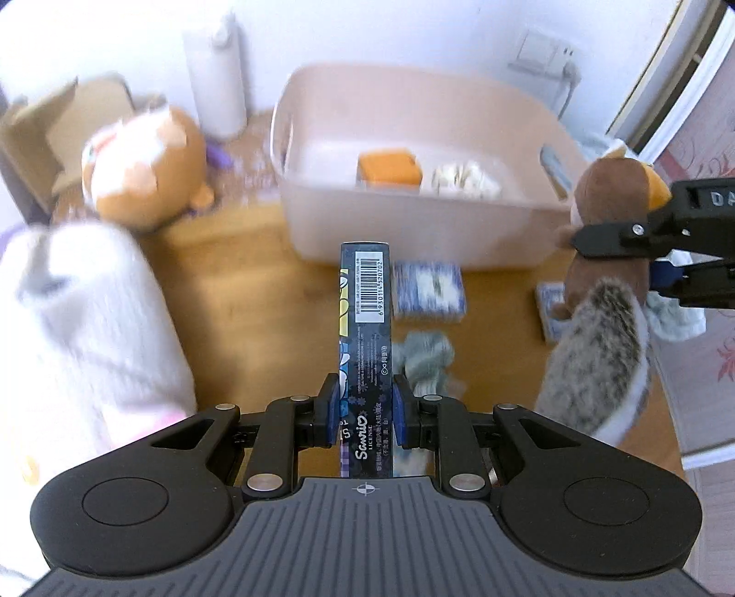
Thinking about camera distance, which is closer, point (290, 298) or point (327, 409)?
point (327, 409)

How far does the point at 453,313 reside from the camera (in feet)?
0.759

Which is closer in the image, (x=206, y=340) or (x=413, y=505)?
(x=413, y=505)

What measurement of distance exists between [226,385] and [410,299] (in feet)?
0.541

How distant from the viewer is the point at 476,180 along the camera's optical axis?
10.20 inches

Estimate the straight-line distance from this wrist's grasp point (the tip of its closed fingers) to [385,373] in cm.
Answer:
1.5

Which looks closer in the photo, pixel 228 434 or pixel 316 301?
pixel 228 434

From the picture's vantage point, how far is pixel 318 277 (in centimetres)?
24.3

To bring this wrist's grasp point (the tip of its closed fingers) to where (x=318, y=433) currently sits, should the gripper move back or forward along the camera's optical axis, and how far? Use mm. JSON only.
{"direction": "back", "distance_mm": 45}

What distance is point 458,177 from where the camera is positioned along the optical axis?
26.2 cm

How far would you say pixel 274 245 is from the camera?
249 mm

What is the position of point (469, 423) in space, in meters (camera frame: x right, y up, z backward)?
(0.031, -0.034, -0.075)

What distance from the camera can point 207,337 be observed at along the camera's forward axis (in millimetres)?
215

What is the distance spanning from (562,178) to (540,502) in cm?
30.6

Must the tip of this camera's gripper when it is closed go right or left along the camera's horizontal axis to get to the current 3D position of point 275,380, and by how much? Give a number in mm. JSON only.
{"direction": "left", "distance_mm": 68}

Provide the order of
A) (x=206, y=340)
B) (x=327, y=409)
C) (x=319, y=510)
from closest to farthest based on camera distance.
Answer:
(x=319, y=510), (x=327, y=409), (x=206, y=340)

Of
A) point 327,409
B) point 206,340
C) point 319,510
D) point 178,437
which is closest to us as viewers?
point 319,510

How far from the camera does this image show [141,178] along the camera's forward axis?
171 mm

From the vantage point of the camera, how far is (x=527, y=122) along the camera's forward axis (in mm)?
237

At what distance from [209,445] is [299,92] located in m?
0.292

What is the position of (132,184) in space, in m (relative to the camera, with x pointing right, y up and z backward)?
(-0.195, 0.104, -0.167)

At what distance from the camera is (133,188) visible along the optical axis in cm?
17.0

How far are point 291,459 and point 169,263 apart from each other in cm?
25.5

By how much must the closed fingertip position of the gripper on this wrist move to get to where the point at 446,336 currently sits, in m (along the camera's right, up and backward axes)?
(0.071, 0.010, -0.104)

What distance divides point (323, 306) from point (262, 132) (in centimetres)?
24.2

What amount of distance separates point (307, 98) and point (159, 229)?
206 millimetres

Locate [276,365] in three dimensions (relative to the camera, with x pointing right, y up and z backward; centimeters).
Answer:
(-6.8, -4.6, -21.5)
